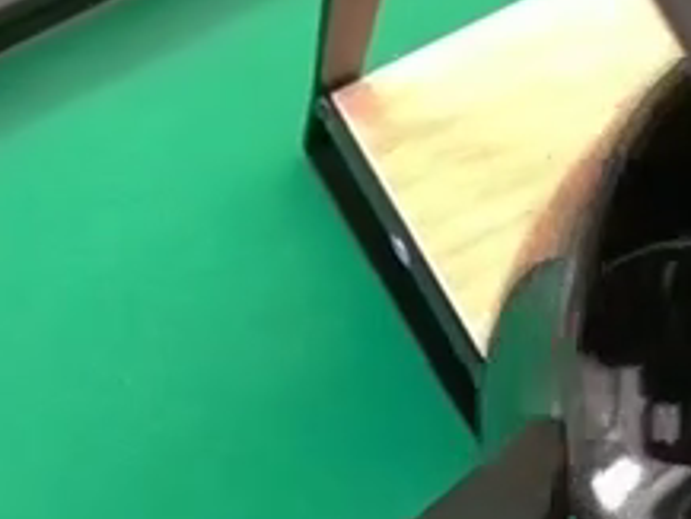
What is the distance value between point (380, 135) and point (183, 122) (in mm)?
64

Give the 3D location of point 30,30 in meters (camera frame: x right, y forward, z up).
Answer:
(-0.071, 0.260, 0.053)

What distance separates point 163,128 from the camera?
0.260 m

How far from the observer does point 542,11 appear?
220 mm

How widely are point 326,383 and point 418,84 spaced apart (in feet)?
0.249

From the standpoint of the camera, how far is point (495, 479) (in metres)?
0.087

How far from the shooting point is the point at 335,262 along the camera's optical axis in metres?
0.255

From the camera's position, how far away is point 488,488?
0.279 ft

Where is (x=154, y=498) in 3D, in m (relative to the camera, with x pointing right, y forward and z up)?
(-0.041, 0.243, -0.054)

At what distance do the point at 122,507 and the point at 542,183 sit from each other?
0.118 metres

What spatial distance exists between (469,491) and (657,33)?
0.164 metres

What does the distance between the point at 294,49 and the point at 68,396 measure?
97 mm

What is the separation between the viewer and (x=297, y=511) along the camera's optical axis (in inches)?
9.56

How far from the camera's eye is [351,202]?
0.254 metres

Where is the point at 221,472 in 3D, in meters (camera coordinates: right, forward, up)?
(-0.027, 0.244, -0.049)

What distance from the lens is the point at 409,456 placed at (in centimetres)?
24.6

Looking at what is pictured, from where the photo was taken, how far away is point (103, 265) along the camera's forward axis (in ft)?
0.832

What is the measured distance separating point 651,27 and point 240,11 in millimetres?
102
